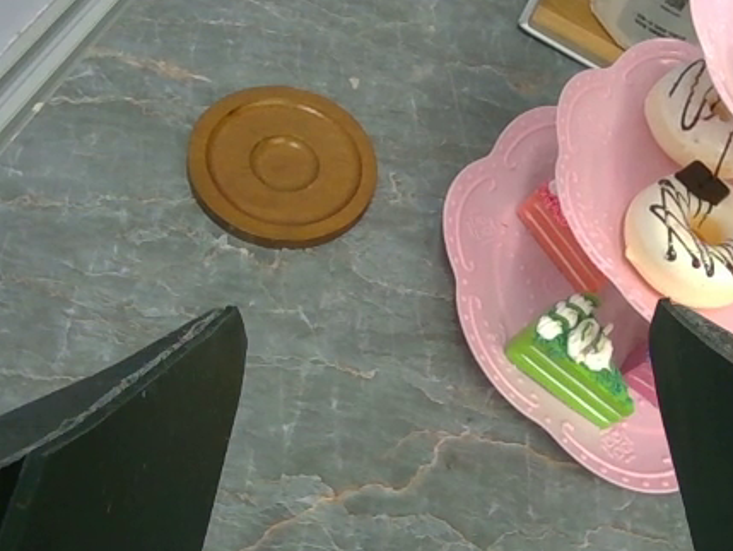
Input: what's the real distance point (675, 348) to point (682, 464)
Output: 2.1 centimetres
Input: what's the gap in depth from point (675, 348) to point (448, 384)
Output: 27.6 centimetres
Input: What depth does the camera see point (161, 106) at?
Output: 45.0 centimetres
